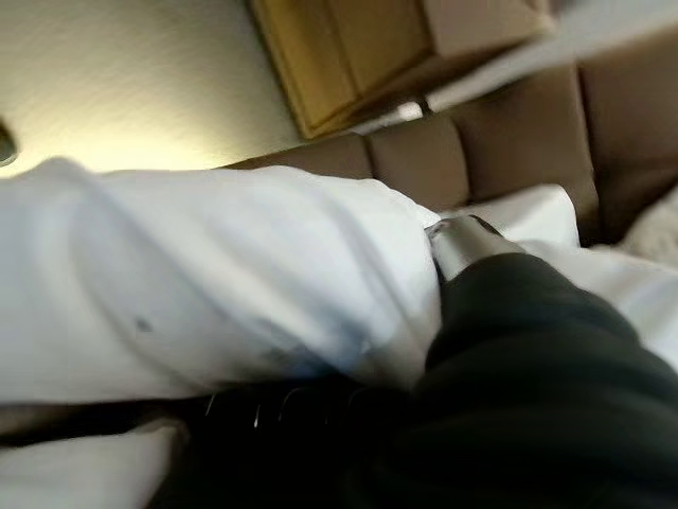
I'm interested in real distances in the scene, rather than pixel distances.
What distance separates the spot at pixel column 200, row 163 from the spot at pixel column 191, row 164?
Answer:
1.5 cm.
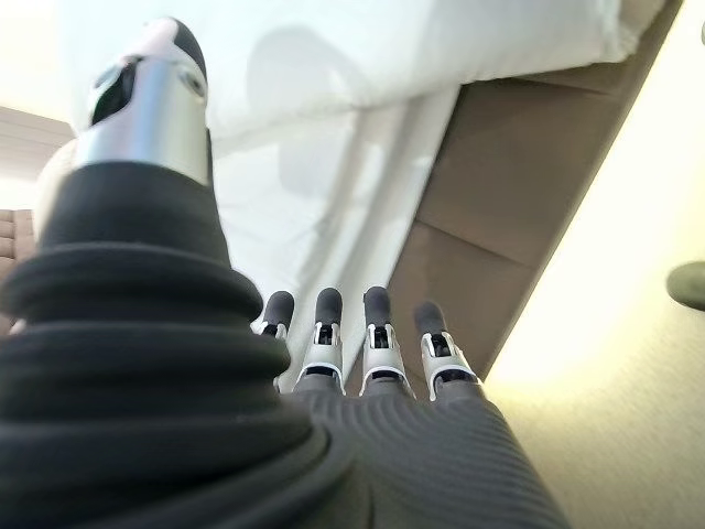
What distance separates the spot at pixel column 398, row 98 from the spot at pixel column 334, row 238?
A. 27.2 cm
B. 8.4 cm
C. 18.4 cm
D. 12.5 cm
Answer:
C.
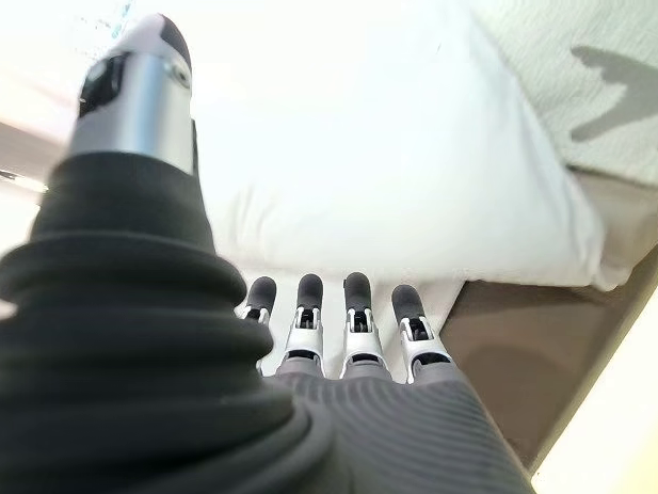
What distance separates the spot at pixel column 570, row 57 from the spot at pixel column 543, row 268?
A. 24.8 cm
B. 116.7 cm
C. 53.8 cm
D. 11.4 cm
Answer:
A.
